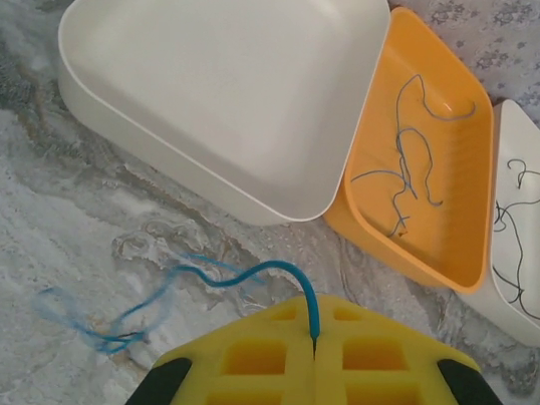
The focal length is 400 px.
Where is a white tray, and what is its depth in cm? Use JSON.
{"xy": [219, 54], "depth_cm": 42.4}
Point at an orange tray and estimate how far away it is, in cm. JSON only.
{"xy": [440, 250], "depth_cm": 54.2}
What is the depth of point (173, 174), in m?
0.336
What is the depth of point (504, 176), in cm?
73.4
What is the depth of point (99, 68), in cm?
34.1
